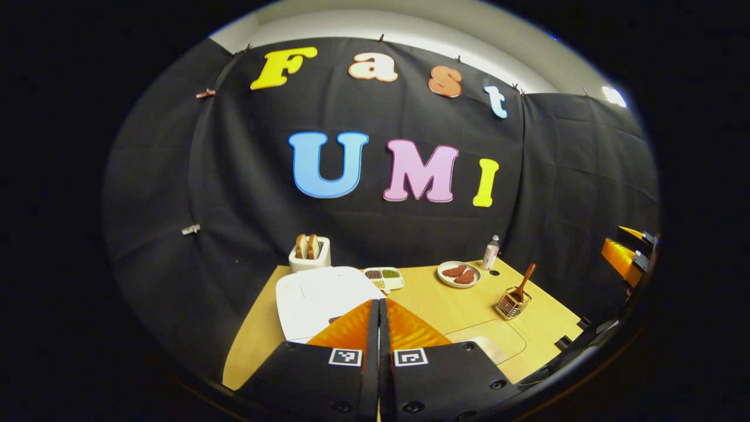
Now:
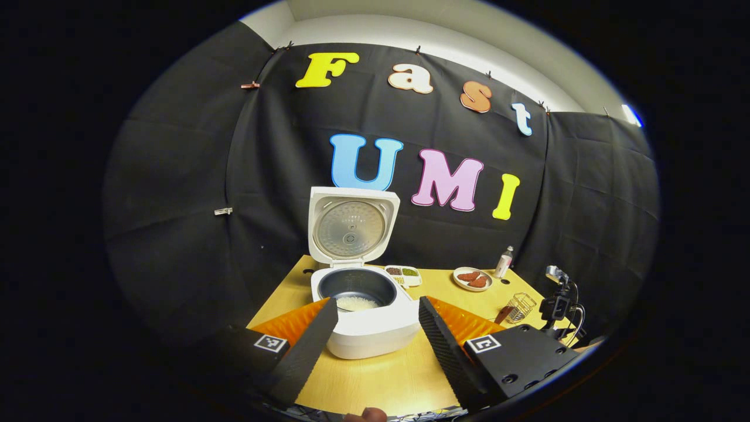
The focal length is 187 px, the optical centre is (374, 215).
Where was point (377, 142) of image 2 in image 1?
[340, 137]
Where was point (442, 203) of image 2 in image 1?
[417, 195]
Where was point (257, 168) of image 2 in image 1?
[219, 179]
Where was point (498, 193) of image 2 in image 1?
[477, 179]
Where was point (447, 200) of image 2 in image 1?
[423, 192]
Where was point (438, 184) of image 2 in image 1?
[411, 176]
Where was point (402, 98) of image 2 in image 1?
[364, 89]
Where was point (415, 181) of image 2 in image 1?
[385, 176]
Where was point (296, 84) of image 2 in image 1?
[251, 86]
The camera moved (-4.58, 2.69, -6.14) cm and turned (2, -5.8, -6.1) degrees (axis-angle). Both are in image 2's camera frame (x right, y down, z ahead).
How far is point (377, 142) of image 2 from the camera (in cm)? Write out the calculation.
Same point in image 1: (340, 137)
Lens distortion: too large to triangulate
Depth by eye ≈ 78.2 cm
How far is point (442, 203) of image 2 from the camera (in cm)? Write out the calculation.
Same point in image 1: (417, 195)
Lens distortion: small
With the camera's turn undone = (417, 195) rotated by (-2, 5.8, 6.1) degrees = (439, 207)
Parallax in y = 207 - 203 = 4 px, too small to triangulate
Depth by eye ≈ 87.5 cm
